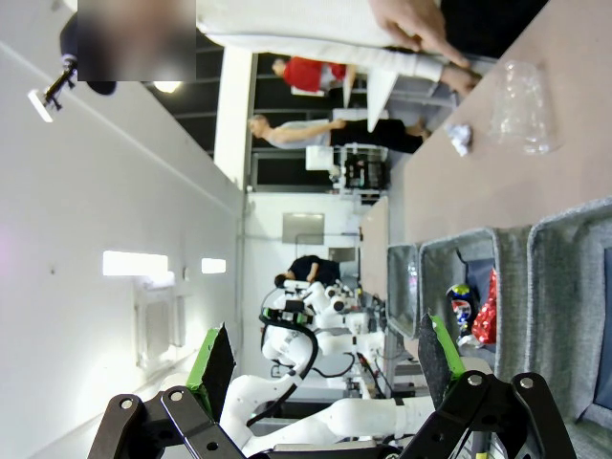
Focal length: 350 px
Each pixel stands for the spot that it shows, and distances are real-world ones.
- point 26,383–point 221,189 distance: 12.9ft
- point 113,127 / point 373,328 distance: 7.8ft
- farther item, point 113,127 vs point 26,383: Point 113,127
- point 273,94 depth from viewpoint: 21.0ft
